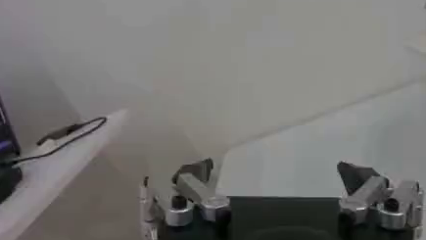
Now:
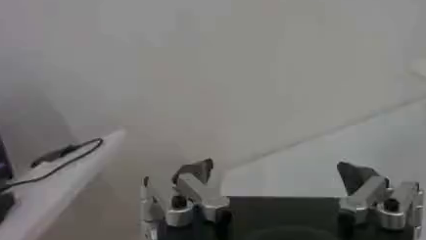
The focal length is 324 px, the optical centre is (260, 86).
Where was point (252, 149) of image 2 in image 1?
[252, 129]
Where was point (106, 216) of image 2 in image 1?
[110, 194]
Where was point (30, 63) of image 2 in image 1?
[33, 43]
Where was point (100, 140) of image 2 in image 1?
[104, 119]
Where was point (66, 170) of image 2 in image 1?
[71, 147]
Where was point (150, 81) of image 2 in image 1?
[152, 62]
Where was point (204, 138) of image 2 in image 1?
[205, 118]
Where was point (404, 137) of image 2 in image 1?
[403, 116]
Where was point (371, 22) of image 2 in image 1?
[372, 2]
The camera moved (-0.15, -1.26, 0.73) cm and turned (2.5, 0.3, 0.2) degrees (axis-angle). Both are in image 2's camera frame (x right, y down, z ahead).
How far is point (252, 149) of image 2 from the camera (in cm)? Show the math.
Same point in image 1: (252, 129)
Lens distortion: small
Corrected for the turn = (252, 129) rotated by (-2.5, -0.3, -0.2) degrees = (250, 144)
Disparity in y = 144 - 149 = -5 px, too small to triangulate
Depth ≈ 78.0 cm
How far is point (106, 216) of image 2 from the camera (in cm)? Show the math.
Same point in image 1: (110, 194)
Lens distortion: small
Corrected for the turn = (110, 194) rotated by (-2.5, -0.3, -0.2) degrees = (106, 211)
Disparity in y = 211 - 216 = -5 px, too small to triangulate
Depth ≈ 87.7 cm
